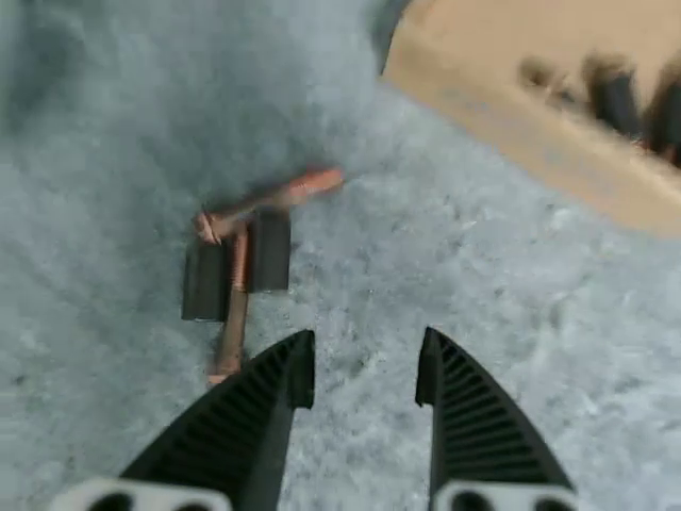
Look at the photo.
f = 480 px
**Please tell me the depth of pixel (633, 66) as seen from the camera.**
Pixel (633, 66) sits about 25.4 cm away.

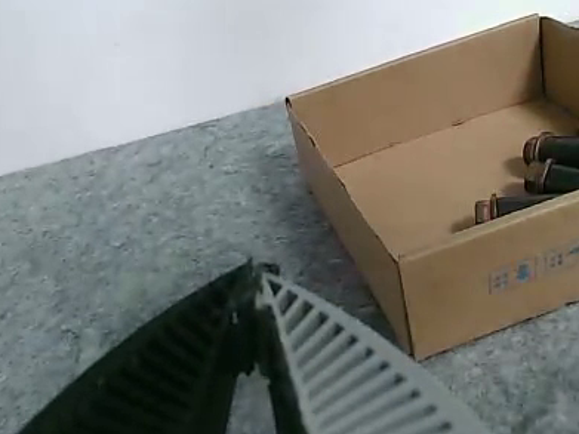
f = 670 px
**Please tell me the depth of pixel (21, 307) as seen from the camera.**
Pixel (21, 307) sits about 34.0 cm away.

